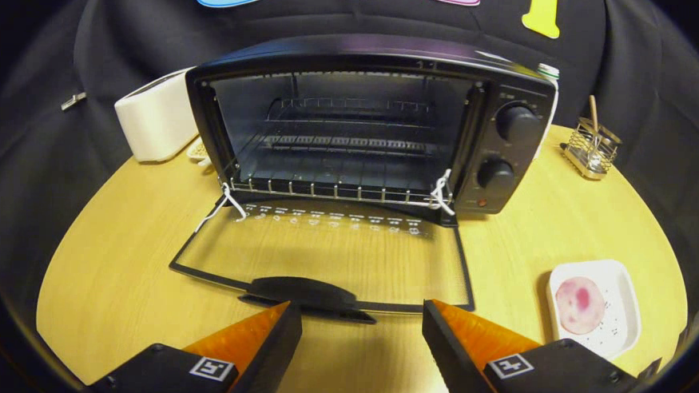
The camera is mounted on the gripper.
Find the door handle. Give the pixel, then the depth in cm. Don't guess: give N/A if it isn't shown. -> 307,295, 20.7 centimeters
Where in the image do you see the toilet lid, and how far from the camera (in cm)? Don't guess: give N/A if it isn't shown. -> N/A
